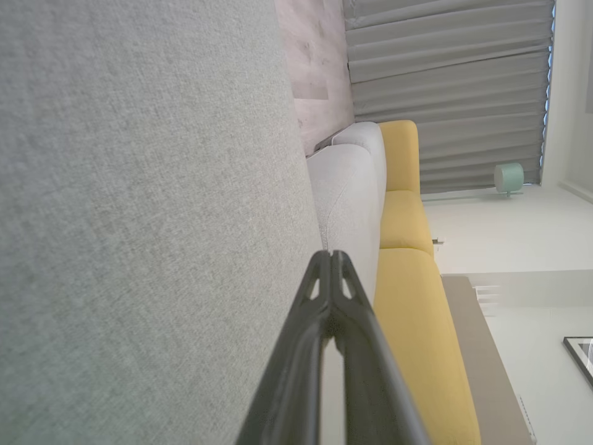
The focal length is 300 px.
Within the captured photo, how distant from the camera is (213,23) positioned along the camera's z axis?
0.202 metres

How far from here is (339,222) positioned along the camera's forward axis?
69.3 centimetres

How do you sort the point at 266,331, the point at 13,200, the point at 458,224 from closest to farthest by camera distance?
the point at 13,200
the point at 266,331
the point at 458,224

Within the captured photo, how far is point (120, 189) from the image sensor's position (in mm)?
128

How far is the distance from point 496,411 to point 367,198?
92.0 centimetres

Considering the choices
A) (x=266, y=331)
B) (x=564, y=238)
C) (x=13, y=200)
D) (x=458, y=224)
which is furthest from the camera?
(x=458, y=224)

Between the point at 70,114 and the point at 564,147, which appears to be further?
the point at 564,147

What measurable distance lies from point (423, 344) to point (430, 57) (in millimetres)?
3112

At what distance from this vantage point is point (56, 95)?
0.108m

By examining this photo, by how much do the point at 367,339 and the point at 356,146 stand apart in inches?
59.35

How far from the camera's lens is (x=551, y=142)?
9.666 ft

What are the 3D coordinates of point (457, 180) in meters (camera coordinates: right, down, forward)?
(1.890, -0.503, 3.401)

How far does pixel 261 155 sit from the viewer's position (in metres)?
0.245

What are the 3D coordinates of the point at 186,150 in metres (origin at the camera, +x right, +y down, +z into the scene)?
(-0.057, -0.037, 0.164)

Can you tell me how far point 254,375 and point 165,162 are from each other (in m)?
0.148

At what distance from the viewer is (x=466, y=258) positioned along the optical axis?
2.017 meters

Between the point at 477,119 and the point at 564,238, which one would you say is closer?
the point at 564,238

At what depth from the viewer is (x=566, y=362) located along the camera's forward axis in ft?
4.503

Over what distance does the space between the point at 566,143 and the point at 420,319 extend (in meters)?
3.234

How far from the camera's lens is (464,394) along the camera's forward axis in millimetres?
823

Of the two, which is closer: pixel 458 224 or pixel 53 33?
pixel 53 33

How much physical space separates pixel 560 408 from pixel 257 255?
1749 mm

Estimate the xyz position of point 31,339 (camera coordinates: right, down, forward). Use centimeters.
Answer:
(-8.1, 3.6, 9.6)
